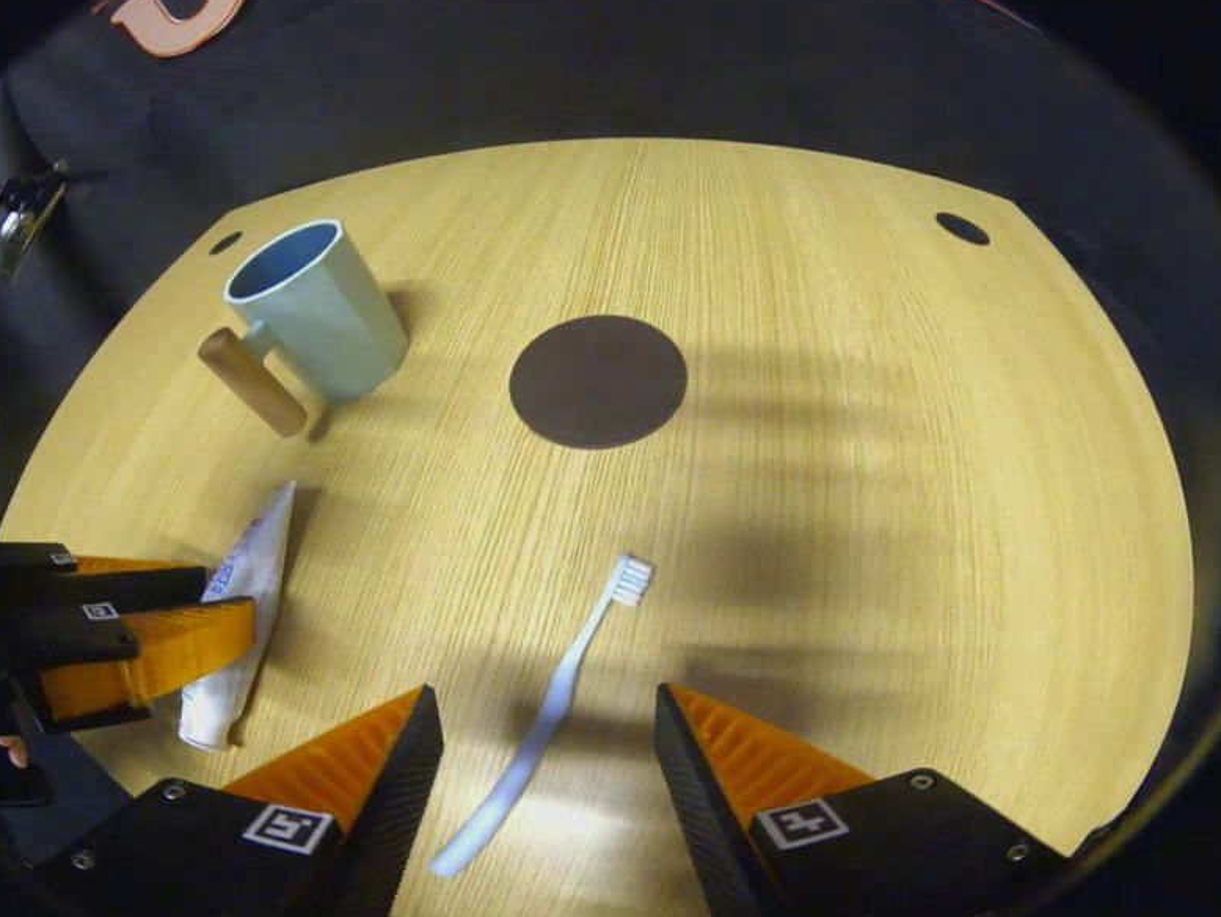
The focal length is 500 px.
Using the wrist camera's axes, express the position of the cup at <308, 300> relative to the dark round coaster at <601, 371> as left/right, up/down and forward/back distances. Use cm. left: 13.1 centimeters / up: 3.1 centimeters / back: 3.9 centimeters
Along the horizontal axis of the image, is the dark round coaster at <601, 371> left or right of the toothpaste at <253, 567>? right
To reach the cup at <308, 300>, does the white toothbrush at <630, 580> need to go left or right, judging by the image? left
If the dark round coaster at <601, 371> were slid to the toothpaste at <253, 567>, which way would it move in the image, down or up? down
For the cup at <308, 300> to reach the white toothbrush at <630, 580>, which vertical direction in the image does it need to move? down
